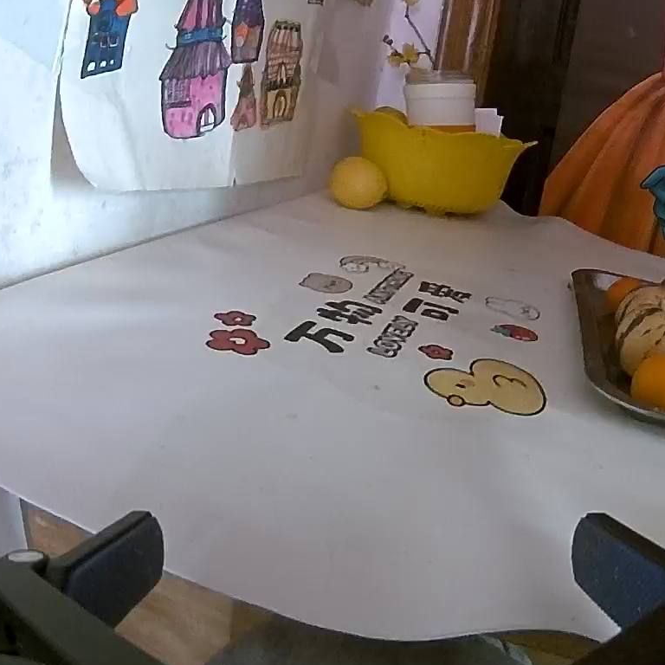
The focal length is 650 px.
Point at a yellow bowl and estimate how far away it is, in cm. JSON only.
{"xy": [436, 170], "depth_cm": 66.6}
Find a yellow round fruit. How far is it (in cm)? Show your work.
Position in the image: (359, 185)
Endpoints: (329, 182), (386, 182)
Apparent size = 386 − 329 = 57 px
True size ≈ 6.0 cm
Depth = focal length × true size ÷ apparent size = 650 × 6.0 ÷ 57 = 68.4 cm
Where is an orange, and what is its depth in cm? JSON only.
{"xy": [662, 381], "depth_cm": 30.3}
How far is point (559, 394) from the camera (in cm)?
32.4
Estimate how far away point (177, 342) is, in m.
0.30
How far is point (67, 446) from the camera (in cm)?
20.7
